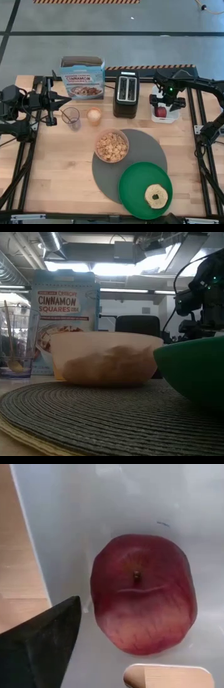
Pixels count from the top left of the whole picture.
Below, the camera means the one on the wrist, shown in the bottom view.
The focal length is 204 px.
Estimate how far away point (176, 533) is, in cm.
14.0
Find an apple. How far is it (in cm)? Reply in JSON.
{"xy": [143, 601], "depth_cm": 10.1}
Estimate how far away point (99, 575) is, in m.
0.112
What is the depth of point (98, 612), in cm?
10.9
